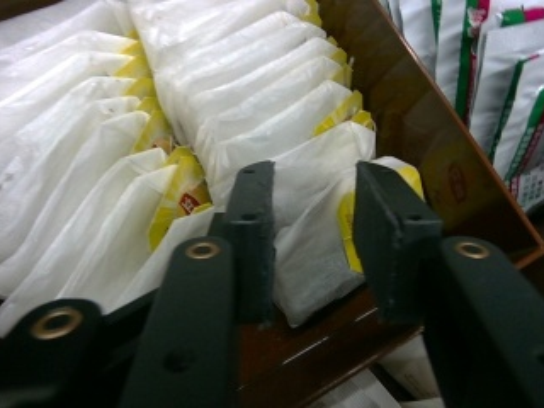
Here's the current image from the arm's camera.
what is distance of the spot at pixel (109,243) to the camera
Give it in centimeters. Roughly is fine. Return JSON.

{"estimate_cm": 10}

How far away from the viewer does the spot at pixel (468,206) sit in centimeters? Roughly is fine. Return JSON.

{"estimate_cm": 10}

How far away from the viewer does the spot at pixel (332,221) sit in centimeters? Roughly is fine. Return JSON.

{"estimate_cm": 11}

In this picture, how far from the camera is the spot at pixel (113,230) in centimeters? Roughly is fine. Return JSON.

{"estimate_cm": 10}

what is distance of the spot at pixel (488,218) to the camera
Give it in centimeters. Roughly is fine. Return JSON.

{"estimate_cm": 10}

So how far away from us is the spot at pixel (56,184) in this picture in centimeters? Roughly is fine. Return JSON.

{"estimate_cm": 10}

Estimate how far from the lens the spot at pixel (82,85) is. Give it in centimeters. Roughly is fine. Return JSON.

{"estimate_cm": 10}

